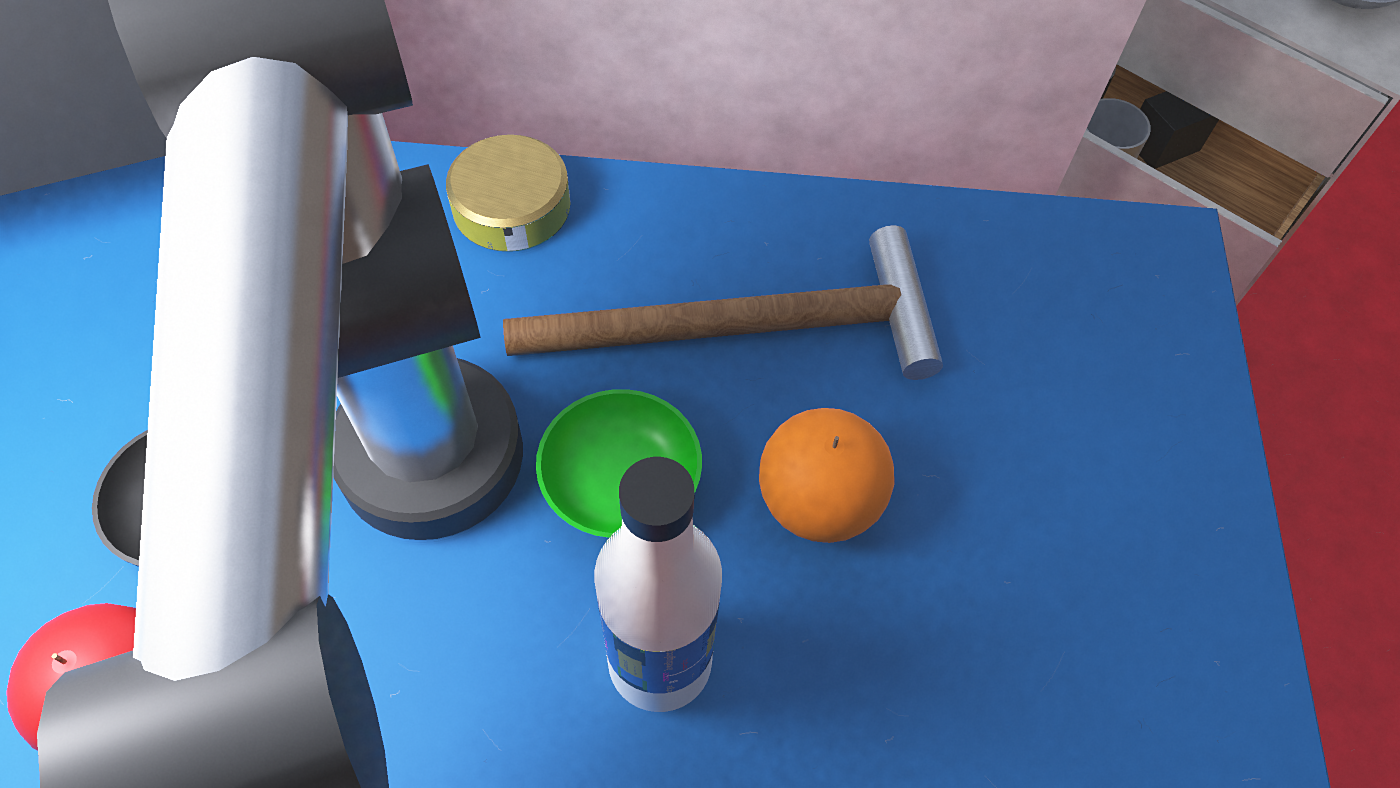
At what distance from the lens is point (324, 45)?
1.375 feet

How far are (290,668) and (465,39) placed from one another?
896 mm

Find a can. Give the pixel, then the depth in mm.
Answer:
(508,192), 758 mm

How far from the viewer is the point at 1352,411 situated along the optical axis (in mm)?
1782

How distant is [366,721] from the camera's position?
43.2 centimetres

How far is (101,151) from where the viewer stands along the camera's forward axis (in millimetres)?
696

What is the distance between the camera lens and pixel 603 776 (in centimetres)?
59.9

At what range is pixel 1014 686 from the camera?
63.0 centimetres

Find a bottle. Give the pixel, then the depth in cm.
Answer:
(658,590), 47.7 cm

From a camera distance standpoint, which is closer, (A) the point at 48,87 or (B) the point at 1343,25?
(A) the point at 48,87

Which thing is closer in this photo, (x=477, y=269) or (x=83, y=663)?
(x=83, y=663)

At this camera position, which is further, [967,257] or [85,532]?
[967,257]

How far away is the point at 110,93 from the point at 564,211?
29.0 cm

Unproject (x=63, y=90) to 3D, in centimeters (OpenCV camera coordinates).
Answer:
(-37.9, -18.1, 65.1)

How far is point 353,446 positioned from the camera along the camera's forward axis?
2.156 feet

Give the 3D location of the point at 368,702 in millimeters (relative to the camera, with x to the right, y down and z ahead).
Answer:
(-136, 127, 449)

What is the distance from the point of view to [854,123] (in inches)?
47.19

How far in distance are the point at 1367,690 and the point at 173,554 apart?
1.665 metres

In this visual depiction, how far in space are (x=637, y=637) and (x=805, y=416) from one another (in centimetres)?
19.3
